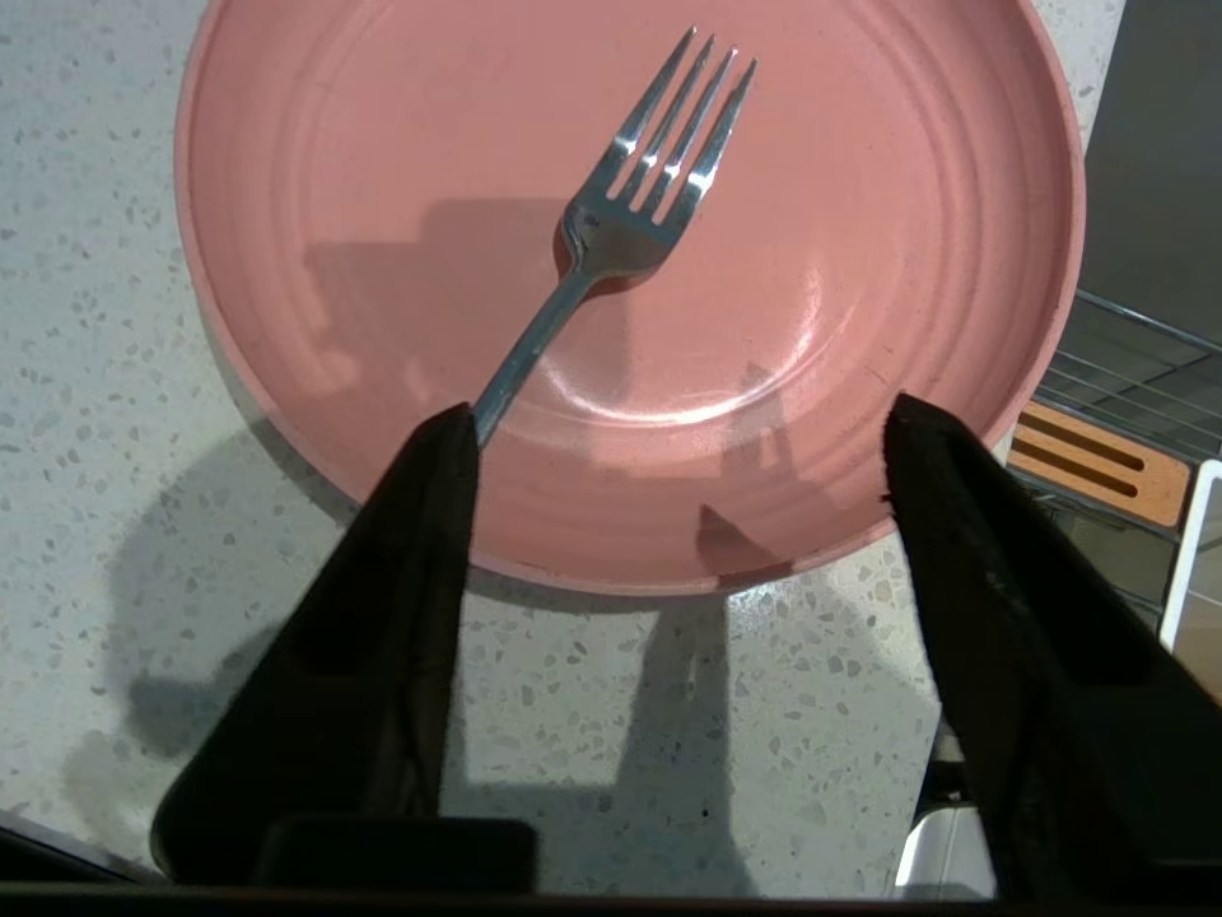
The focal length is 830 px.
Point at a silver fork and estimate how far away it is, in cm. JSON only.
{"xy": [619, 243], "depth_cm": 19.8}
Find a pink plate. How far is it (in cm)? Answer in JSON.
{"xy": [392, 129], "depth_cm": 20.0}
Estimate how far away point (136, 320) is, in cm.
19.6
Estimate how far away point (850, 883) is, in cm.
18.5
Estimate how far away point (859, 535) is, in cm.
16.9
